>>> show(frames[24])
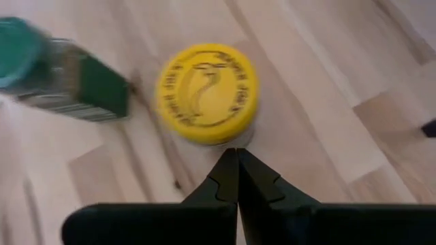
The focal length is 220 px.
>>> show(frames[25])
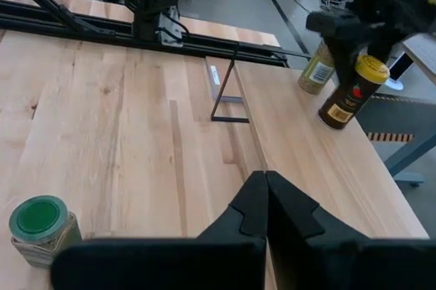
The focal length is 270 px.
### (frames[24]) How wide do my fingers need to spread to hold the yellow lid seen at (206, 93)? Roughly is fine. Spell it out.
Forty-eight millimetres.

